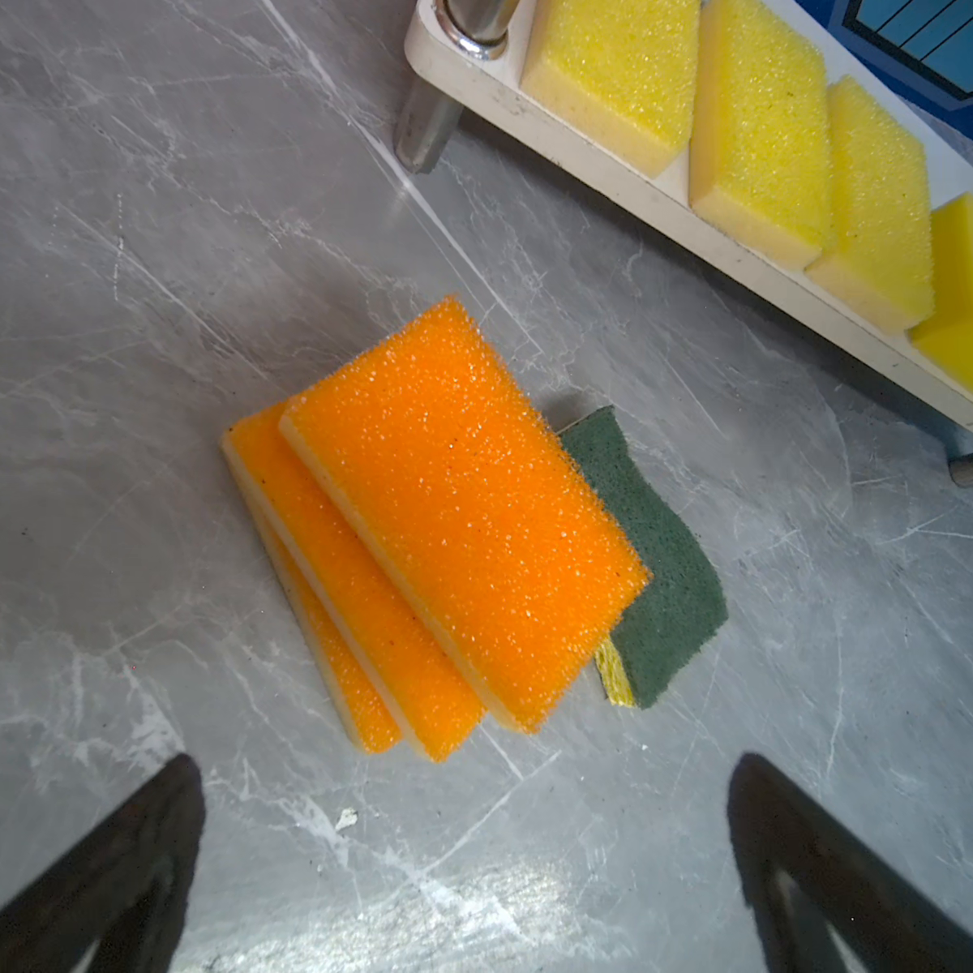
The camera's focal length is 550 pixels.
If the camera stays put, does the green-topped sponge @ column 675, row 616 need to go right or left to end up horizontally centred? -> Left.
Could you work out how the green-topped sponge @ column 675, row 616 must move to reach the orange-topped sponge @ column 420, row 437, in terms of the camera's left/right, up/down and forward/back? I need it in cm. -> Left by 10.7 centimeters, up by 6.9 centimeters and back by 7.8 centimeters.
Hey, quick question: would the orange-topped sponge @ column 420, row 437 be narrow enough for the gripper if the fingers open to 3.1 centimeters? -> No.
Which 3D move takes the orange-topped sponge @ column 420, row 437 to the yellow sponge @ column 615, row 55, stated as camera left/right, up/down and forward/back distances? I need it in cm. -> Right by 7.2 centimeters, up by 14.1 centimeters and forward by 4.6 centimeters.
